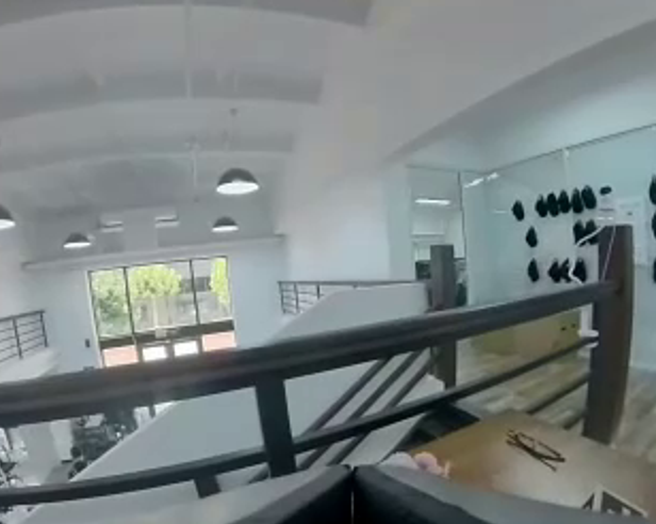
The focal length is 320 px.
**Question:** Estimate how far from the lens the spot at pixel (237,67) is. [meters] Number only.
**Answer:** 3.764

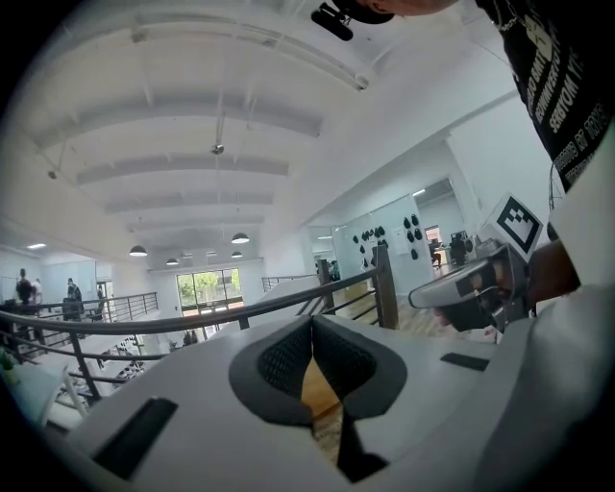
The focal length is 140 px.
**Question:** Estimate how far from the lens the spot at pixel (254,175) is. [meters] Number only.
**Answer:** 3.592

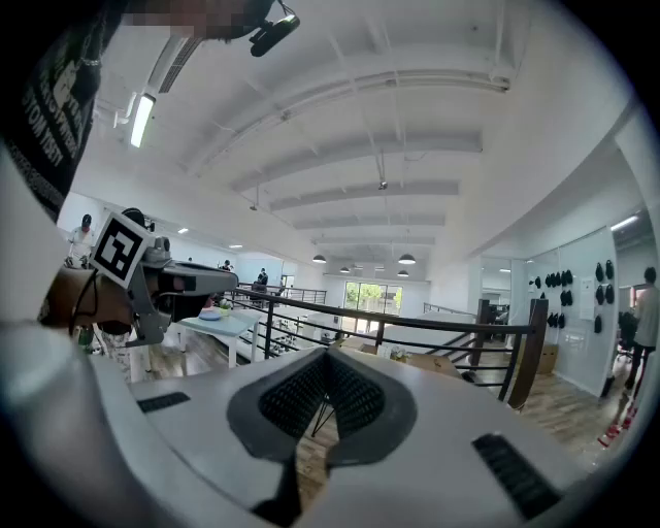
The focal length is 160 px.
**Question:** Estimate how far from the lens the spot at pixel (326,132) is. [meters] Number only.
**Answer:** 2.164

